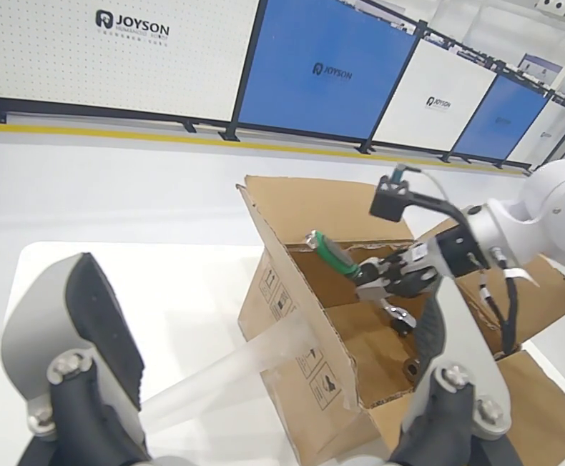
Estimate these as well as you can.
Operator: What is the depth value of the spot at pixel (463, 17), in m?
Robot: 5.29
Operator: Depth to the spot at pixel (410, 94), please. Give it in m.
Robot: 3.24
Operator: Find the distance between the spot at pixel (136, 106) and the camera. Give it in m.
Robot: 2.25
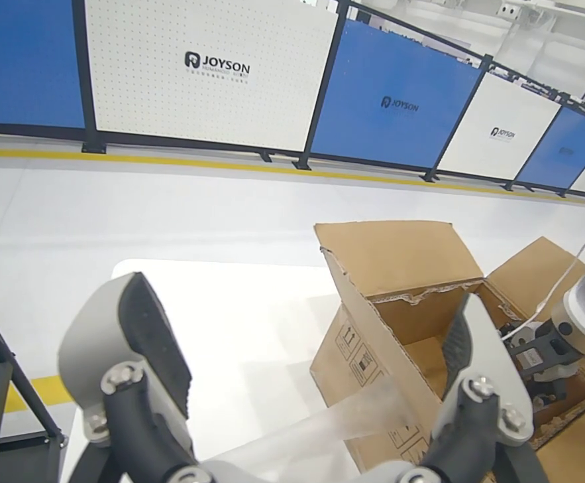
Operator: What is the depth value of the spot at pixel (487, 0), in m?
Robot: 4.64
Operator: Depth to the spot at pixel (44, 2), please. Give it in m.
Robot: 1.65
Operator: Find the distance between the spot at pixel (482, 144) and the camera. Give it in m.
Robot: 3.19
